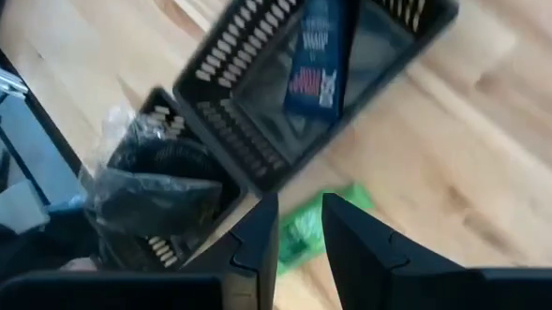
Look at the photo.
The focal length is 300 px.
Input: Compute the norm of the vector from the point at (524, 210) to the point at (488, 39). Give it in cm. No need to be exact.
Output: 11
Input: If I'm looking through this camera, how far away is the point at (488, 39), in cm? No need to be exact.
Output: 18
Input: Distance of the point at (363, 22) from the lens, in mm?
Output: 213
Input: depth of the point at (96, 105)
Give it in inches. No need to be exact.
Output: 14
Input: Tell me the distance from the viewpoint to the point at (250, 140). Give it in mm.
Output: 235
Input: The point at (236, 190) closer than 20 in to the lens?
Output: Yes.
